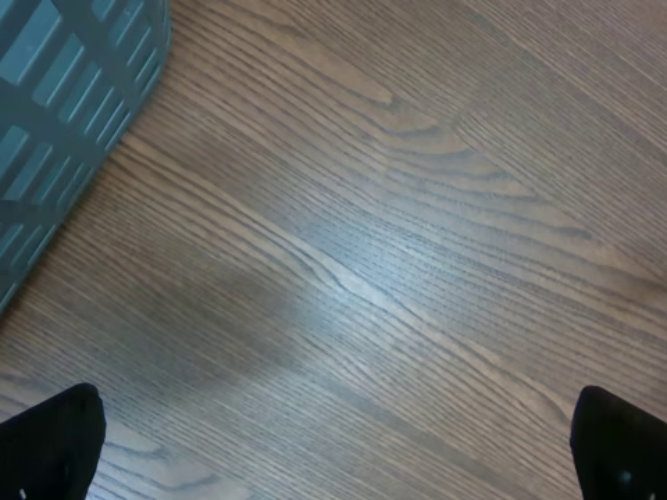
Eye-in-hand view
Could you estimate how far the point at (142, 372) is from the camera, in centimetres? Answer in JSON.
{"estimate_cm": 28.8}
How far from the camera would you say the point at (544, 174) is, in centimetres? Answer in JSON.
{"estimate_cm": 33.7}
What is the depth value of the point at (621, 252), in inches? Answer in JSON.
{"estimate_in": 13.7}
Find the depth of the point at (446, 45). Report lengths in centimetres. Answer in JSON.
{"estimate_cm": 32.5}
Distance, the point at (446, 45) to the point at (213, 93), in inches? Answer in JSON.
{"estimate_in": 6.7}
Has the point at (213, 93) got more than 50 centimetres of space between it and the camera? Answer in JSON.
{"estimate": false}
